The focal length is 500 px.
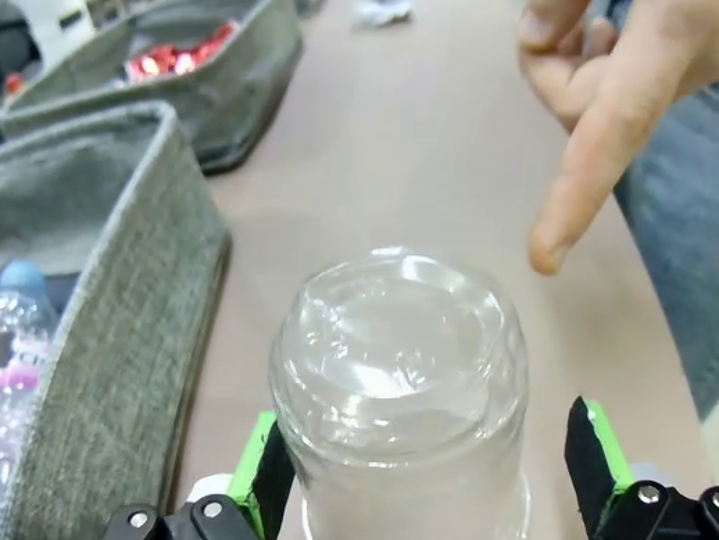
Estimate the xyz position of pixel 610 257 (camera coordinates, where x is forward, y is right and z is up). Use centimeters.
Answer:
(25.8, 13.8, 0.8)

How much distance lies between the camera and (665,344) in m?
0.21

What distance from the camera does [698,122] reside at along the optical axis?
11.84 inches

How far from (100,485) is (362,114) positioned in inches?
13.19

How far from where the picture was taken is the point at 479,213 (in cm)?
29.7

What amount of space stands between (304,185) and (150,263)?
15.2cm

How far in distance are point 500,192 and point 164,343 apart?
0.22 meters

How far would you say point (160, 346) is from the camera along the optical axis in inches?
8.21

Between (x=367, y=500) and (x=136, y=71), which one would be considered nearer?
(x=367, y=500)

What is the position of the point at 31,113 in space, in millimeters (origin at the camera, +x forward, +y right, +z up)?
(333, -262, 125)

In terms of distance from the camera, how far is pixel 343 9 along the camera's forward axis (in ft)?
2.09

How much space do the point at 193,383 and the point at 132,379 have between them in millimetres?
54

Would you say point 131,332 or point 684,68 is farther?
point 131,332

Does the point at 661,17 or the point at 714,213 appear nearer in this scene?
the point at 661,17

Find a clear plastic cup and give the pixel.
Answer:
(397, 406)

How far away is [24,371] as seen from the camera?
0.618ft

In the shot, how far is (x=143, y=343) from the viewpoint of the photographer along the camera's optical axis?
0.20m

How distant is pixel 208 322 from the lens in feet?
0.86
